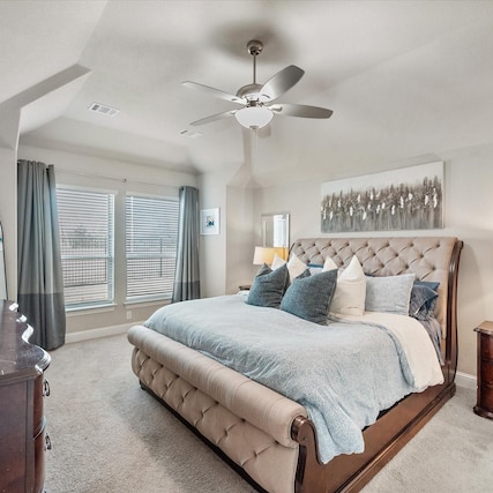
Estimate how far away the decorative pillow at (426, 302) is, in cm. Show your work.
Endpoints: (425, 281), (421, 319)
Physical span ≈ 34.3 cm
Apparent span = √((425 - 421)² + (319 - 281)²) = 38 px
Focal length ≈ 330 px
Distance from the camera = focal length × physical span / apparent span = 330 × 34.3 / 38 = 297.9 cm
